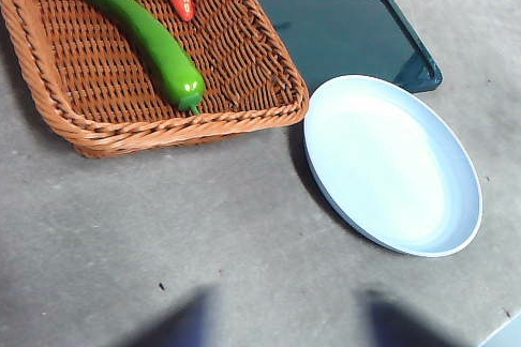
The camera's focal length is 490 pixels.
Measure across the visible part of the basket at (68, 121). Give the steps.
True size ≈ 19.5 cm
Edges: (14, 50), (286, 50)
Size in the image = 286 - 14 = 272 px
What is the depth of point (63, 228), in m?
0.310
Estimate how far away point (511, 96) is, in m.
0.672
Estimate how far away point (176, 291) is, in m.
0.322
